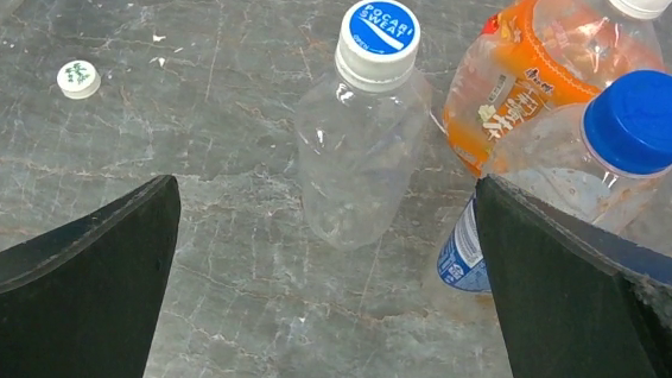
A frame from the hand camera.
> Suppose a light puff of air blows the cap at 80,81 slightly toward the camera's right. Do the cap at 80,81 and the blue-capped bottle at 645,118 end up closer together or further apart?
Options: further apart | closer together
closer together
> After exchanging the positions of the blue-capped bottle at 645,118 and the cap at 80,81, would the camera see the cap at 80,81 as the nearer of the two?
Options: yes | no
yes
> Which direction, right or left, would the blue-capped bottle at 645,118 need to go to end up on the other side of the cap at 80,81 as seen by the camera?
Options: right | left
left
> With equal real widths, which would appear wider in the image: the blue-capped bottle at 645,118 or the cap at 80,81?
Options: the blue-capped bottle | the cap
the blue-capped bottle
